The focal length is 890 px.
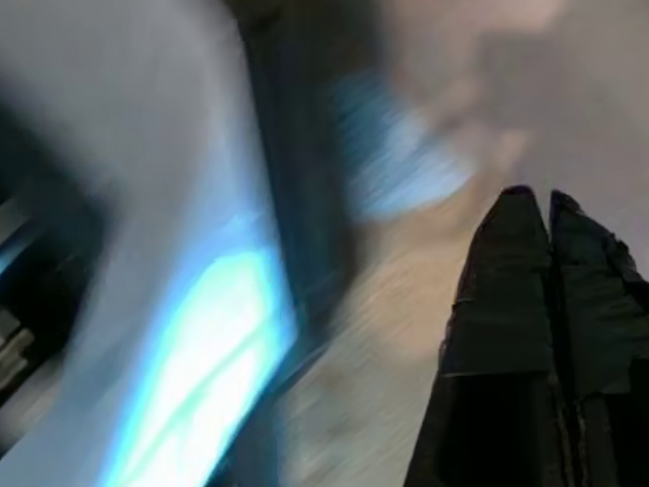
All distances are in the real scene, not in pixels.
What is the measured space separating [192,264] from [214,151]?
0.176 ft

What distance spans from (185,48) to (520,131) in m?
0.275

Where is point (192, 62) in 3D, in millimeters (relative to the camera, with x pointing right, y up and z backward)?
(-47, 66, -339)

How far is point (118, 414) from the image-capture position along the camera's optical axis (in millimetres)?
433

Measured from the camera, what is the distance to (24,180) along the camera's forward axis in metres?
0.398

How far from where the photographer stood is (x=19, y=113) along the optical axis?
38.2 cm

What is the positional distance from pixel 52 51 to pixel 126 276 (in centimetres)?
9.5

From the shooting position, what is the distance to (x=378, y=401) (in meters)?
0.672

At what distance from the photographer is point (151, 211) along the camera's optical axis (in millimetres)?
374

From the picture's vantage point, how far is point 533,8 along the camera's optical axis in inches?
20.79

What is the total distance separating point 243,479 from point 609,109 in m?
0.305

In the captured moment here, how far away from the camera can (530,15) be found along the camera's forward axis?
0.529 m

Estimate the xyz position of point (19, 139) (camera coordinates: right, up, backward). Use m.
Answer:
(-0.124, 0.042, -0.389)

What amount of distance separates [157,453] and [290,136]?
180 mm

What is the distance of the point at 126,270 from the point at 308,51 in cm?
12.0

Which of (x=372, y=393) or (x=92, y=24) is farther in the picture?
(x=372, y=393)

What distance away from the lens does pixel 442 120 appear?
56.7cm

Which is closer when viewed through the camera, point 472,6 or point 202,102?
point 202,102

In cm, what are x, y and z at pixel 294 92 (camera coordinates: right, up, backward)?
(-1.1, 6.0, -36.3)

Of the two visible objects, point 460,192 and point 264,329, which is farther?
point 460,192

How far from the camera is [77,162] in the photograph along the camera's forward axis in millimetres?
380
